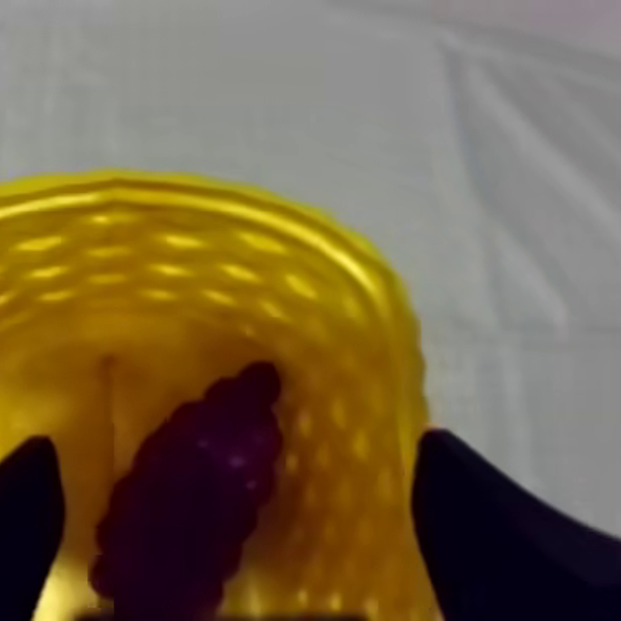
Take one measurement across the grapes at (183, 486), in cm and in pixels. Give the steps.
Real span ≈ 4.9 cm
Edge pixels: (132, 462), (257, 522)
Span in pixels = √((257 − 132)² + (522 − 462)²) = 139 px
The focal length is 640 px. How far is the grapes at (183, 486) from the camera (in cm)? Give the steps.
Depth = focal length × real span / span in pixels = 640 × 4.9 / 139 = 22.6 cm
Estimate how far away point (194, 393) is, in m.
0.27
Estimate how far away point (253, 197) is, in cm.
19.4
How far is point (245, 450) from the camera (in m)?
0.22
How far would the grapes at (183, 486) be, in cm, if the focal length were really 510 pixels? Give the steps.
Depth = focal length × real span / span in pixels = 510 × 4.9 / 139 = 18.0 cm
